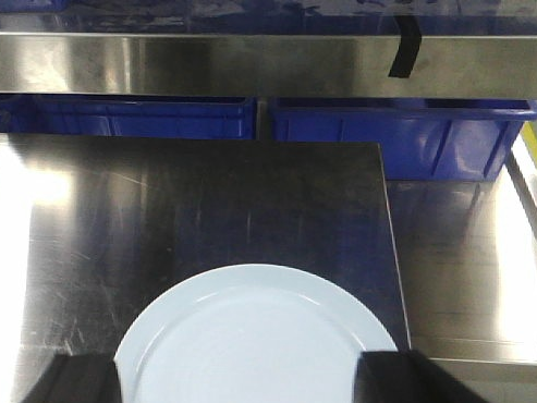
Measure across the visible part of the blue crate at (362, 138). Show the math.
Physical span ≈ 45.3 cm
Endpoints: (274, 137), (513, 140)
Span in pixels = √((513 − 274)² + (140 − 137)²) = 239 px
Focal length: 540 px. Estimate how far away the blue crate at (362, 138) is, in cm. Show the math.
Distance = focal length × physical span / span in pixels = 540 × 45.3 / 239 = 102.4 cm
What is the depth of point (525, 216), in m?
1.025
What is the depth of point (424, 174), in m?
1.094
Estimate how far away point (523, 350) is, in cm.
82.9
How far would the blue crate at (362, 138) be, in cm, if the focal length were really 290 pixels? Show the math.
Distance = focal length × physical span / span in pixels = 290 × 45.3 / 239 = 55.0 cm
